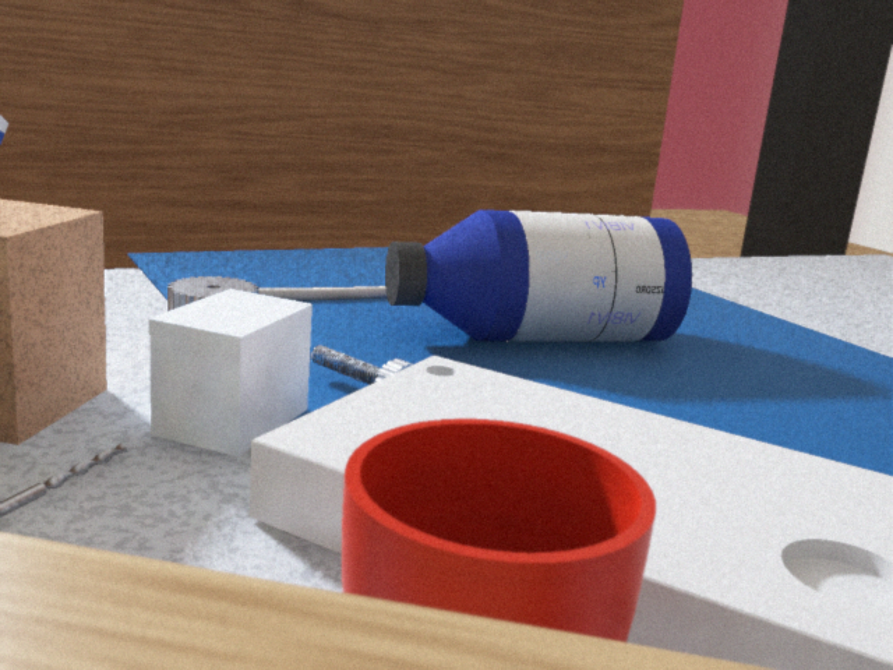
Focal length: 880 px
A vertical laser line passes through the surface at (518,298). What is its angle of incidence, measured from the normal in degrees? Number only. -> 86
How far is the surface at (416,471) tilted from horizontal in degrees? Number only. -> 88
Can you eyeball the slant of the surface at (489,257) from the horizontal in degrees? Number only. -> 65
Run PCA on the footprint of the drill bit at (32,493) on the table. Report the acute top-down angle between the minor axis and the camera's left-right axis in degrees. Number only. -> 21
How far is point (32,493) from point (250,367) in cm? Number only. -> 7.2
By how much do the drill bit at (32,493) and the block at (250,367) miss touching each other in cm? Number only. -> 1.4
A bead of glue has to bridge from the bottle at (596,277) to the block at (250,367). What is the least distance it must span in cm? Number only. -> 8.7
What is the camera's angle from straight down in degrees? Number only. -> 73
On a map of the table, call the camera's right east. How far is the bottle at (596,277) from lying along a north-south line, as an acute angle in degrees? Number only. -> 73
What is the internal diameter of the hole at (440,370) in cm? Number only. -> 1.1
